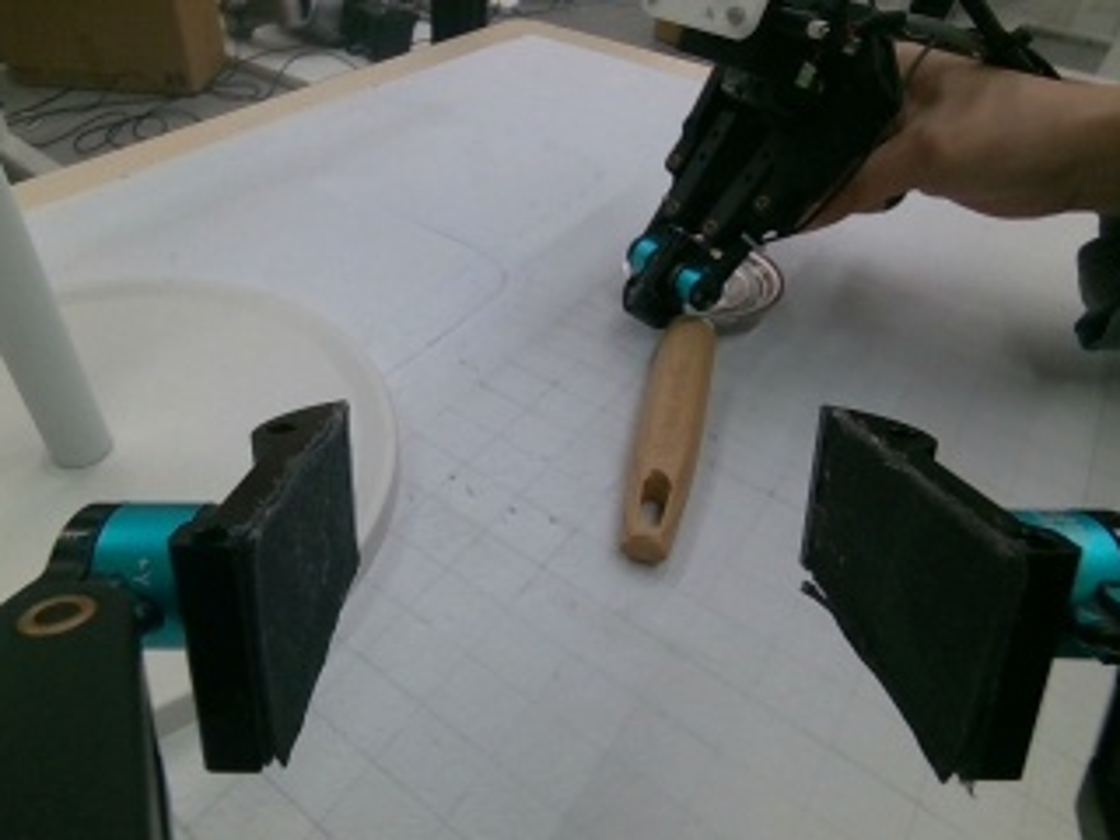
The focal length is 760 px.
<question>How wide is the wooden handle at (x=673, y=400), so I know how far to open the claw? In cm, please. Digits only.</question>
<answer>2.1</answer>
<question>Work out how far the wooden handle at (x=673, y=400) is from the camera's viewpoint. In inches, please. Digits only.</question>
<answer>11.0</answer>
